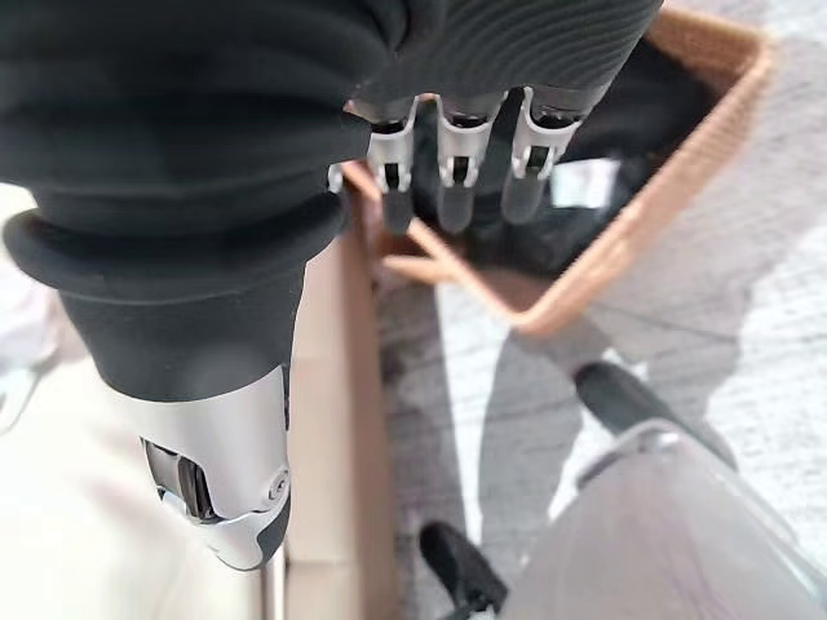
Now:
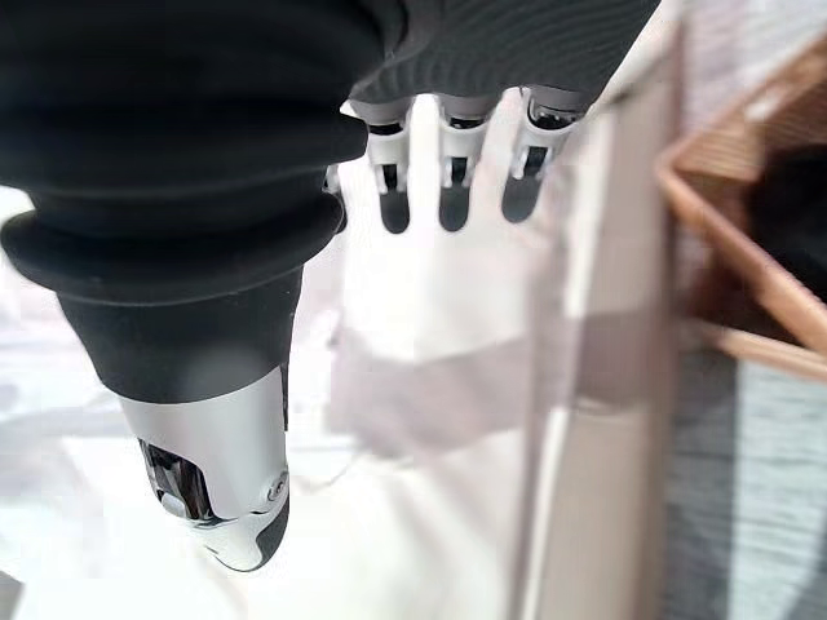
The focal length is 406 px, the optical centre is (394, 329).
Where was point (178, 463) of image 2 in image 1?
on the gripper
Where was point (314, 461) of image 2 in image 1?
[33, 466]
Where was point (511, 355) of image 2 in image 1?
hidden
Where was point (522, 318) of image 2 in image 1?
hidden
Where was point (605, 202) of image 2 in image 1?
hidden
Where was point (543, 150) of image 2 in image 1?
on the gripper
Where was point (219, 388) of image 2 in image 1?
on the gripper
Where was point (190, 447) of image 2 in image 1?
on the gripper
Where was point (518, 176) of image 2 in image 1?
on the gripper
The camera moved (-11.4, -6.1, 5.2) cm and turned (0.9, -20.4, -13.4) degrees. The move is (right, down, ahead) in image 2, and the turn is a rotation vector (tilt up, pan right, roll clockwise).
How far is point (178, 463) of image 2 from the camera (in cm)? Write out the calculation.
Same point in image 1: it moves with the camera, so can't triangulate
Depth ≈ 7.2 cm
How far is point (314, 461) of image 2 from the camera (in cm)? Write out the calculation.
Same point in image 1: (33, 466)
Lens distortion: small
With the camera's turn undone = (33, 466) rotated by (-0.9, 20.4, 13.4) degrees = (218, 389)
Parallax in x = 218 - 314 = -96 px
Pixels from centre = 218 - 394 = -176 px
Depth = (focal length · move right - pixels from centre · move ahead) / parallax = (406 · (-11.4) - (-176) · 5.2) / (-96) = (-4628.4 - (-915.2)) / (-96) = -3713.2 / (-96) = 38.7 cm
